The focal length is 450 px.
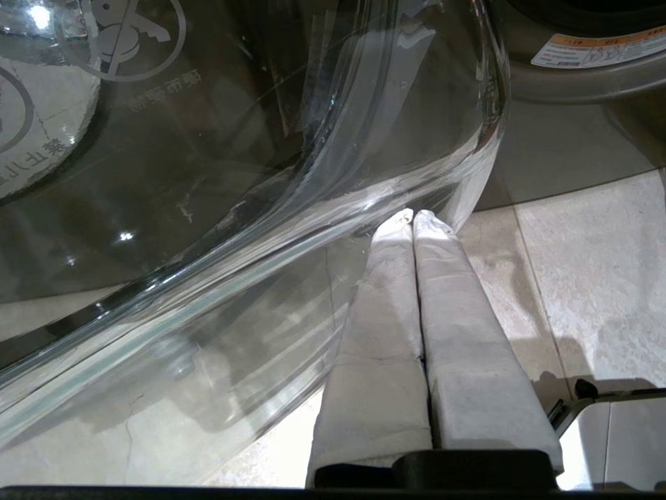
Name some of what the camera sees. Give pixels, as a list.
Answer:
- swung-open glass door (202,209)

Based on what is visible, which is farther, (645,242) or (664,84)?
(645,242)

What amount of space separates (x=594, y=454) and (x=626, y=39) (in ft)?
1.449

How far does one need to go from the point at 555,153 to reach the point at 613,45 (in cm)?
16.8

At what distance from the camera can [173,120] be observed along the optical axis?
446mm

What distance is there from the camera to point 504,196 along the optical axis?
0.728m

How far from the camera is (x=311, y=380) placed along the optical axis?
738 millimetres

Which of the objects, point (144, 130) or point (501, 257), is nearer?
point (144, 130)

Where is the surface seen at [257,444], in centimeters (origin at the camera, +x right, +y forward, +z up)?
(-11.5, 69.7, -29.9)

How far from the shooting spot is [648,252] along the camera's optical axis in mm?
737

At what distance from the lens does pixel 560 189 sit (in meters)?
0.750

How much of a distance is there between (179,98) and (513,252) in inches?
22.81

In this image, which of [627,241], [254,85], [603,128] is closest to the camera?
[254,85]

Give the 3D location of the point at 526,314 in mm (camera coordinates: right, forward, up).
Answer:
(319, 723, -108)

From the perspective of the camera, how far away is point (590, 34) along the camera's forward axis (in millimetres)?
461

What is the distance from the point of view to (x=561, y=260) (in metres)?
0.747

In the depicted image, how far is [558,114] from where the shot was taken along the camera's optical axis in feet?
1.738

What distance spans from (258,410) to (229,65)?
1.685 ft
